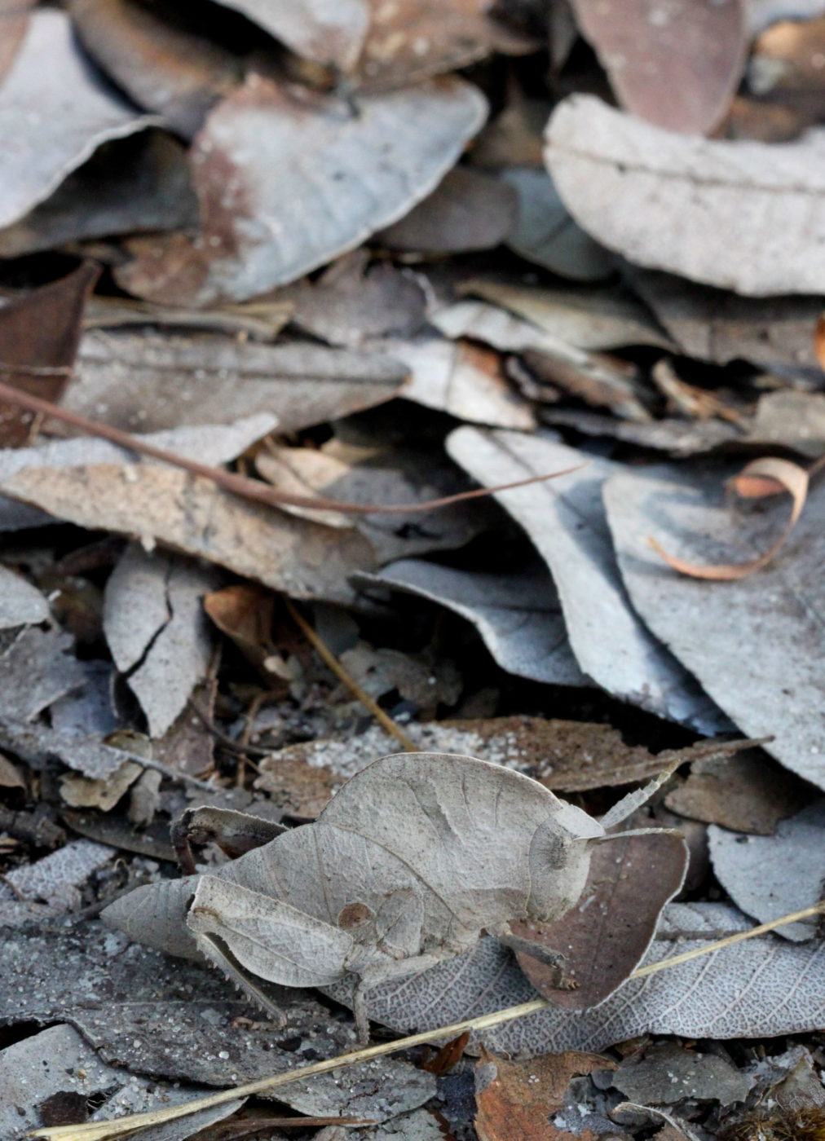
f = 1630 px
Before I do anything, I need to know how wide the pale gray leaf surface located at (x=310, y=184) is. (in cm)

2.2 centimeters

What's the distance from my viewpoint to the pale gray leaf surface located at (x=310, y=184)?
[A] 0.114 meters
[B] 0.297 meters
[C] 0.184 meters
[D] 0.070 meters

[C]

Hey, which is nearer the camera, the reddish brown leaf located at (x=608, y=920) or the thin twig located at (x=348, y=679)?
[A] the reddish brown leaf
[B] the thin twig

[A]

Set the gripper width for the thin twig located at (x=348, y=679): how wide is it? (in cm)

0.1 centimeters

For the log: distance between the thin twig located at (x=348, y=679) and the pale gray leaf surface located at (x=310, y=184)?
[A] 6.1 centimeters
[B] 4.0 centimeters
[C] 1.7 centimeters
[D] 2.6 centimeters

[A]

